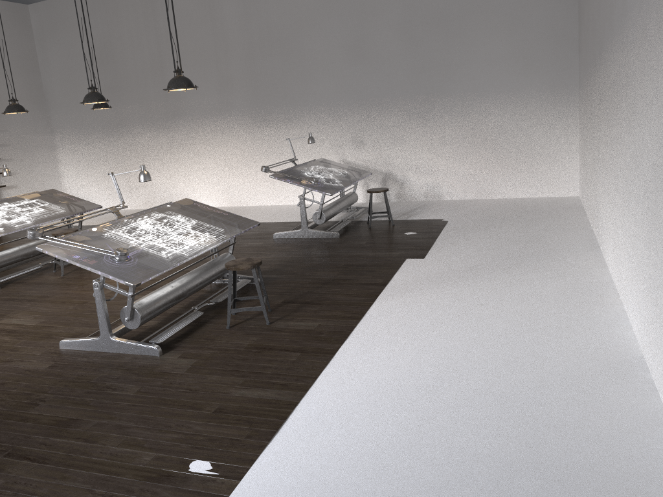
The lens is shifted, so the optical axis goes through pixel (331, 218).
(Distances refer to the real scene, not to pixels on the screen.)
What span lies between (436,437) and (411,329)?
149 cm

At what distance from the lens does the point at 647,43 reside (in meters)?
3.39

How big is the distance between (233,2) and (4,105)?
16.4 feet

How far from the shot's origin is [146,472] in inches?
116

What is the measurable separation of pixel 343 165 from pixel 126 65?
513cm

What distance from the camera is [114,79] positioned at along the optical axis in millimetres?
11484

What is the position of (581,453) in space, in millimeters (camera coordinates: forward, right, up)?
(2788, 1214, -1142)

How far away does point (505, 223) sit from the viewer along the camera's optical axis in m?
7.70

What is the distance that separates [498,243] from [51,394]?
4.87 metres

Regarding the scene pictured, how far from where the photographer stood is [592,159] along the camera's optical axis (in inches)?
268

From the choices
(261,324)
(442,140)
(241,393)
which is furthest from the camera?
(442,140)

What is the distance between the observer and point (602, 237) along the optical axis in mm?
5948

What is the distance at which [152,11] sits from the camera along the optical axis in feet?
35.7

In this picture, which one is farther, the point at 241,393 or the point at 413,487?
the point at 241,393

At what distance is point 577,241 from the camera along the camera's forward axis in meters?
6.50

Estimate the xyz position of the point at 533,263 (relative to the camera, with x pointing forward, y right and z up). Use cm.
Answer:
(586, 207, -46)

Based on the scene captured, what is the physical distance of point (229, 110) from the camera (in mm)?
10801

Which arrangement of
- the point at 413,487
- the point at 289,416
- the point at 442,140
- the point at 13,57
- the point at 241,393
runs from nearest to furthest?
the point at 413,487 < the point at 289,416 < the point at 241,393 < the point at 442,140 < the point at 13,57

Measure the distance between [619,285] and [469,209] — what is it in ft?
13.8

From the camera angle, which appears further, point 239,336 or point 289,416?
point 239,336

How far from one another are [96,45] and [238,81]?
10.6 ft

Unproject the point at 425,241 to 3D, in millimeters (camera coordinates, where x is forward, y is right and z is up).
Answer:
(7123, 1162, -288)
